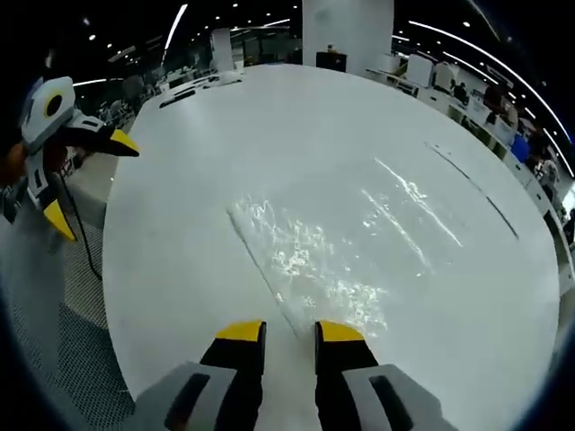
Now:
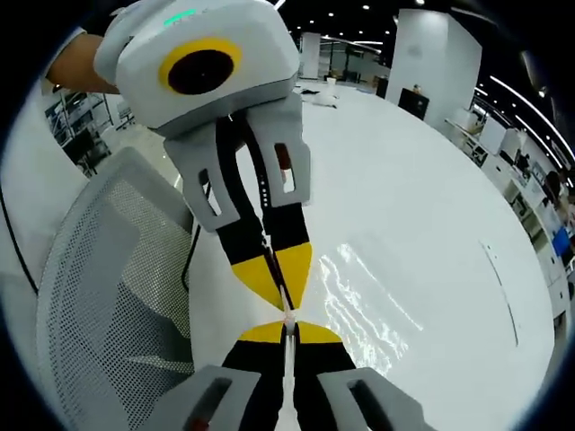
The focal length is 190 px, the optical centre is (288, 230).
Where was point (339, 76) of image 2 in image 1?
[255, 62]
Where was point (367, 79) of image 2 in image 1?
[283, 57]
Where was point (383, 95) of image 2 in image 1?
[300, 63]
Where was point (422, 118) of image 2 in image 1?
[344, 74]
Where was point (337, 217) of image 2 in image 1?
[234, 156]
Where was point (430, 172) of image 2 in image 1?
[347, 100]
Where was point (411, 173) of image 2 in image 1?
[322, 104]
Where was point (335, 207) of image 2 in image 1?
[232, 150]
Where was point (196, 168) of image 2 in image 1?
moved
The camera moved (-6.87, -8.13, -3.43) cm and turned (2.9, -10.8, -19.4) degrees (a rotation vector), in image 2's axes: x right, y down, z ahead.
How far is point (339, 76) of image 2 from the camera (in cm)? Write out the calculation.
Match in image 1: (255, 62)
Lens distortion: too large to triangulate
Estimated depth: about 388.7 cm
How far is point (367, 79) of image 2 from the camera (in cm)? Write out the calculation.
Match in image 1: (283, 57)
Lens distortion: too large to triangulate
Estimated depth: about 354.0 cm
